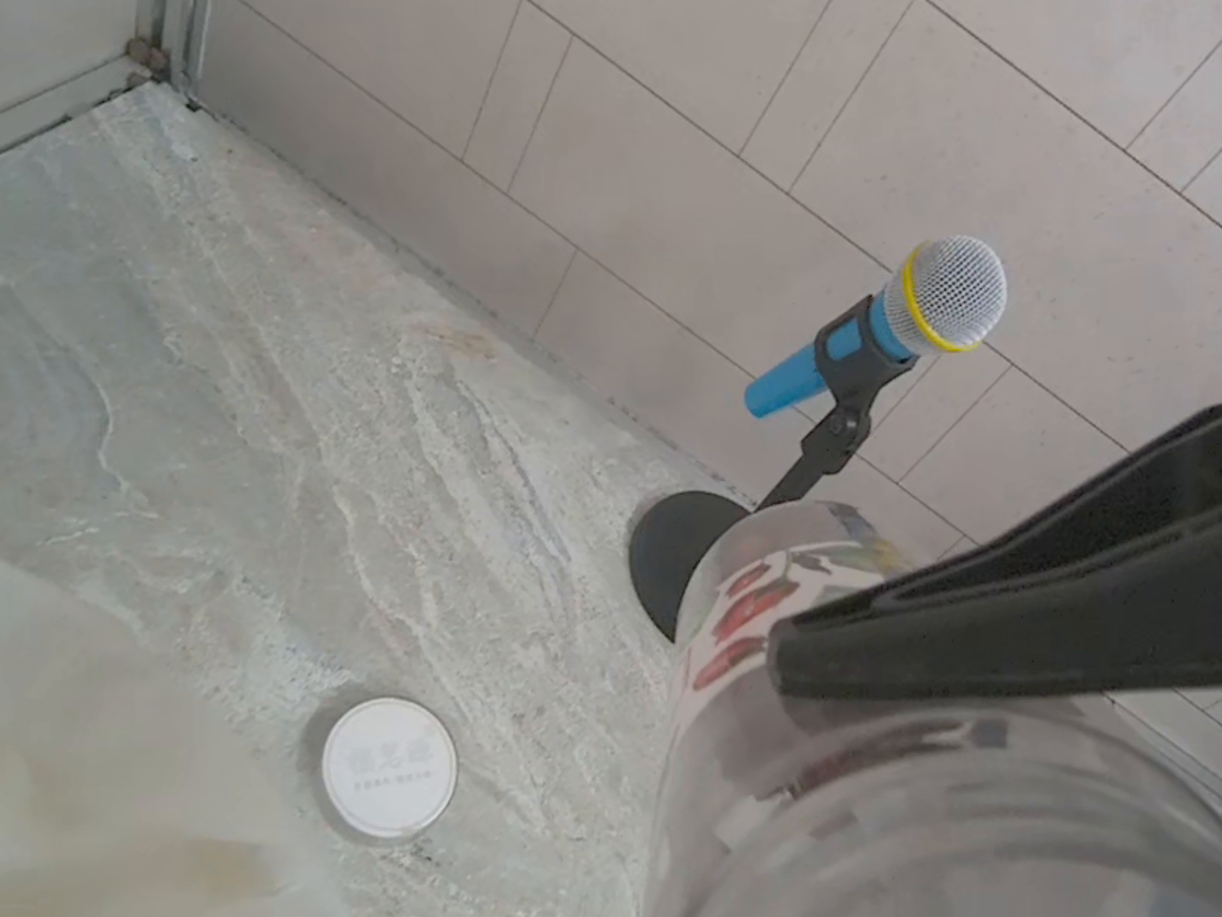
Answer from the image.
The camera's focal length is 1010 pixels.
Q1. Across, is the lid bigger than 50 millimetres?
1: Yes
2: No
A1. 1

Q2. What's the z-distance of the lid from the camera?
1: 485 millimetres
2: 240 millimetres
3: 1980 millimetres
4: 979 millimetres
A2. 1

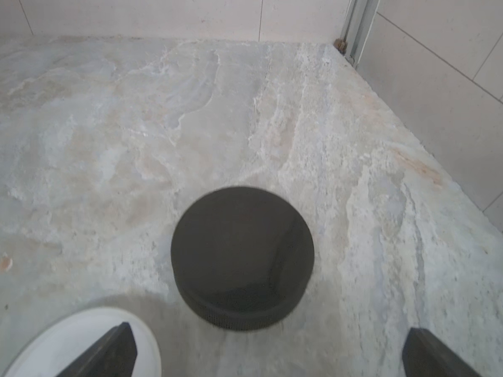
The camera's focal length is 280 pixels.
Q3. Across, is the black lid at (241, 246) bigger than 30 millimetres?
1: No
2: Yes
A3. 2

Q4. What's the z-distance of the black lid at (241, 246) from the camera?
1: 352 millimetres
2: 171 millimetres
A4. 2

